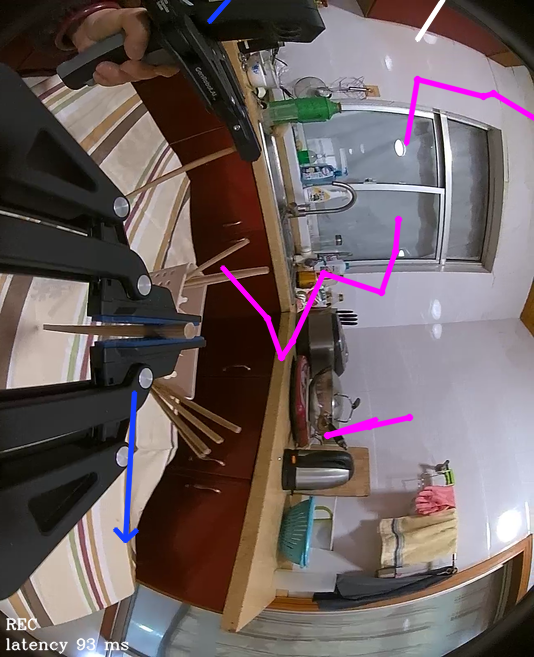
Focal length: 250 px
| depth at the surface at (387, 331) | 166.2 cm |
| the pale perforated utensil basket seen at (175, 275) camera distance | 33.0 cm |
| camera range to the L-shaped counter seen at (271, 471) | 56.9 cm |
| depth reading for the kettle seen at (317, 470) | 66.8 cm |
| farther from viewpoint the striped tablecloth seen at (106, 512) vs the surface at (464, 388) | the surface at (464, 388) |
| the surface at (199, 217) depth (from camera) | 85.6 cm |
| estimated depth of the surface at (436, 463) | 85.9 cm |
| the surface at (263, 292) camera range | 103.6 cm |
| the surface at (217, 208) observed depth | 82.4 cm |
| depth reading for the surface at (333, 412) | 88.4 cm |
